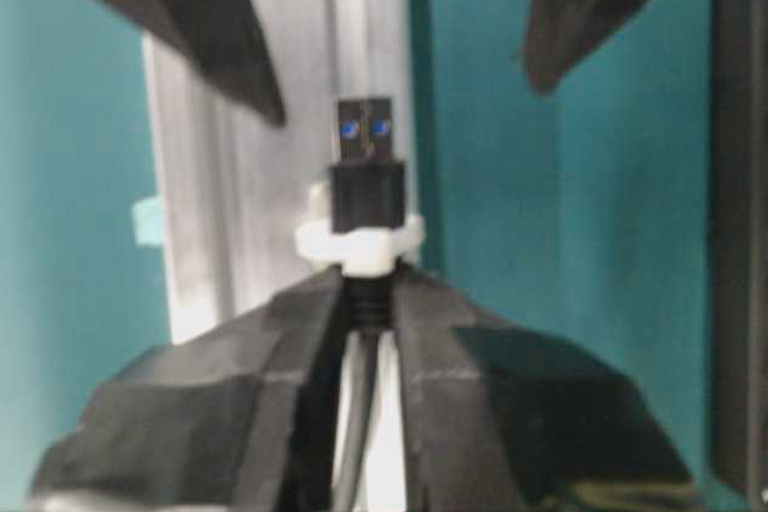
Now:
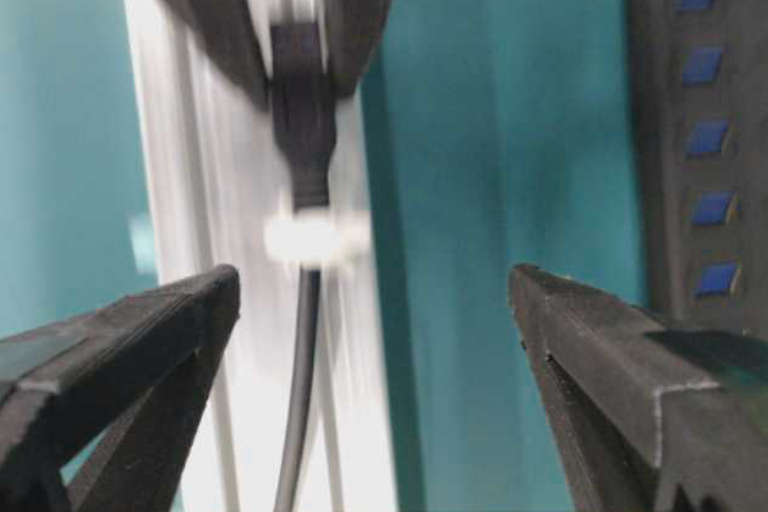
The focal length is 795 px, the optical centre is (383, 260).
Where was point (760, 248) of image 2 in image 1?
out of view
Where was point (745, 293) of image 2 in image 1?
out of view
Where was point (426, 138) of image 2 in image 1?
[477, 108]
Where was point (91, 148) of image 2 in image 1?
[86, 107]
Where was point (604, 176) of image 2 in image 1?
[677, 159]
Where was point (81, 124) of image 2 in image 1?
[75, 77]
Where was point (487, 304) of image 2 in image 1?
[535, 300]
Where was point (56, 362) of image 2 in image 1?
on the gripper
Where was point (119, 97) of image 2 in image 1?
[120, 47]
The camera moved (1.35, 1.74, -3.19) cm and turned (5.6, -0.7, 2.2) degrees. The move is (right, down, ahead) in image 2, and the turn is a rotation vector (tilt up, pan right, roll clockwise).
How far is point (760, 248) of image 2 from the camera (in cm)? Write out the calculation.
Same point in image 1: out of view, so can't triangulate
Depth by eye ≈ 24.1 cm
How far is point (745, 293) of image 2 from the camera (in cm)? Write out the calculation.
Same point in image 1: out of view, so can't triangulate
Depth by eye ≈ 24.3 cm
